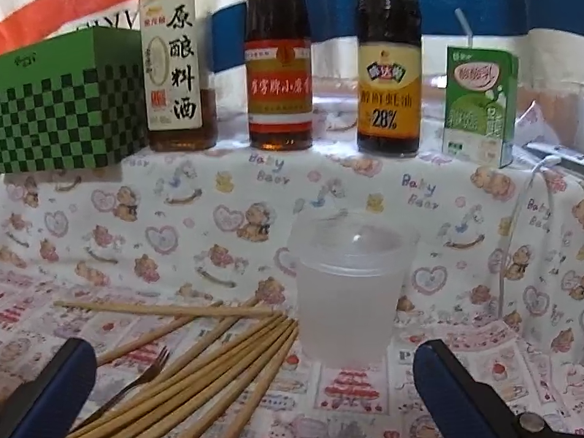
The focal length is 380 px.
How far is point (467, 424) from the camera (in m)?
0.069
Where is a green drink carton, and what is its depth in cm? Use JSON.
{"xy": [481, 77], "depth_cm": 27.0}
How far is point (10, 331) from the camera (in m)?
0.312
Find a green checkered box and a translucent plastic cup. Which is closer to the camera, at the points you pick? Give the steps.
Green checkered box: at (62, 102), depth: about 30.2 cm
Translucent plastic cup: at (351, 257), depth: about 24.0 cm
Depths: 24.0 < 30.2
Closer: translucent plastic cup
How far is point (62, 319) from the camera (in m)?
0.339
